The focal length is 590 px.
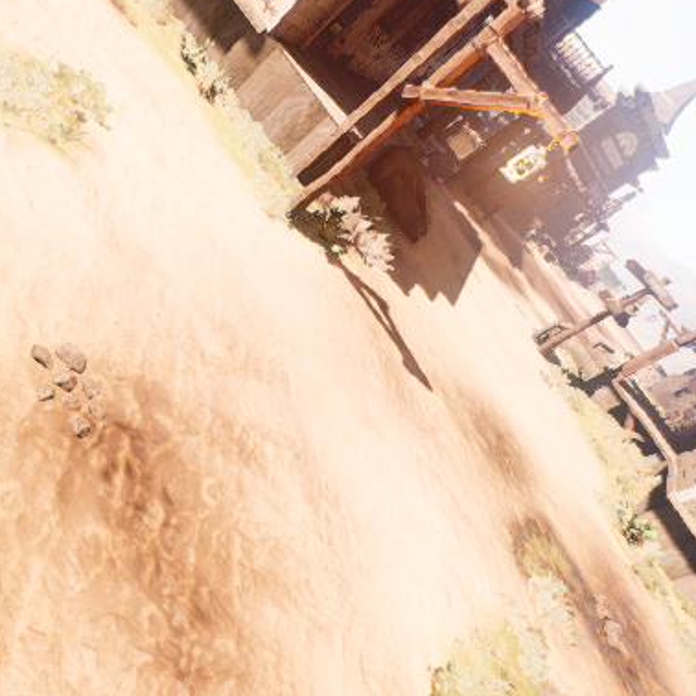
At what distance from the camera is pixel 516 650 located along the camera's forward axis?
6123 mm

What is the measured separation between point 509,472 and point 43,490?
743 centimetres

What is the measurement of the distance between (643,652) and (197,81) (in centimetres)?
1009

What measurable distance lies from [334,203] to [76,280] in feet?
16.4

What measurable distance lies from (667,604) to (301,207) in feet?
32.5

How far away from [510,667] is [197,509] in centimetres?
378

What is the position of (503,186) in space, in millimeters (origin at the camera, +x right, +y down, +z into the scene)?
(7812, -8439, 32072)

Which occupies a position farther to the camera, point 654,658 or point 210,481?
point 654,658

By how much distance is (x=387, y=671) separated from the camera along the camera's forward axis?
435 cm

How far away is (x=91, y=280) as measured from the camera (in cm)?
393

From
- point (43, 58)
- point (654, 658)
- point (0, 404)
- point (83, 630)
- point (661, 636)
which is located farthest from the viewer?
point (661, 636)

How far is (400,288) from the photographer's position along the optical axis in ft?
32.9

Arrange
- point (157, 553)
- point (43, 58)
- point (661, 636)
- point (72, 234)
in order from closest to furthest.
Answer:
point (157, 553)
point (72, 234)
point (43, 58)
point (661, 636)

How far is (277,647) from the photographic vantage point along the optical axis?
3605 millimetres

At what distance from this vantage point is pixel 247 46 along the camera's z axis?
8283mm

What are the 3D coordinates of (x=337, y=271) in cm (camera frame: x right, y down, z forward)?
(-18, -105, 807)

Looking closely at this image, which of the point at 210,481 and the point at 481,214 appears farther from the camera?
the point at 481,214

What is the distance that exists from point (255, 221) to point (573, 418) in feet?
36.3

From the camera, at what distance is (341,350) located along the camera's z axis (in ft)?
22.2

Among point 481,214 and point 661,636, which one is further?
point 481,214

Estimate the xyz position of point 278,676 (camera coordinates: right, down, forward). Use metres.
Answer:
(-0.43, 1.92, 3.51)

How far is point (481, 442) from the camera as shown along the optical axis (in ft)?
29.1

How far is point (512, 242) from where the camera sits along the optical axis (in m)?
28.6
